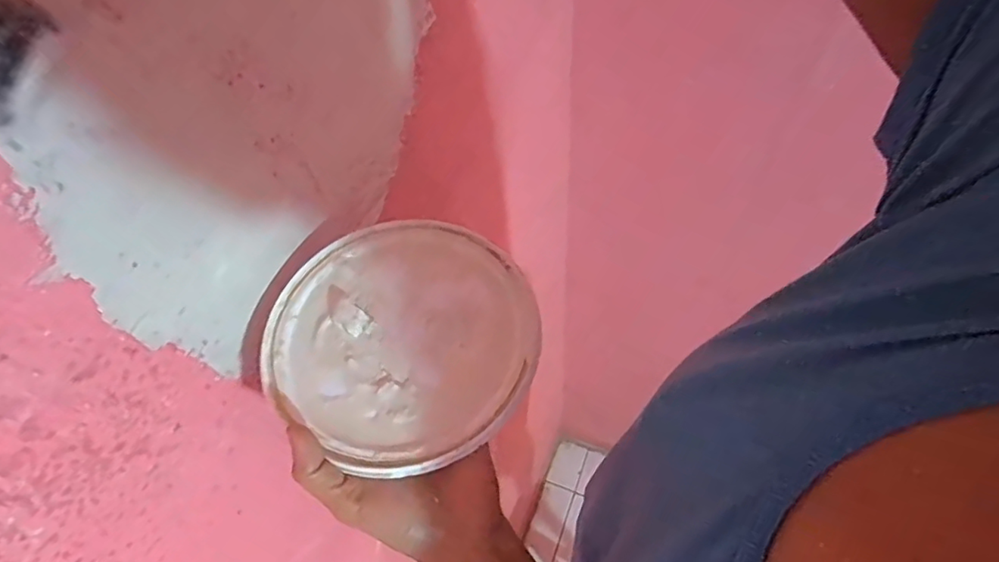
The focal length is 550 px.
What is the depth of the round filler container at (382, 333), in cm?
36.5
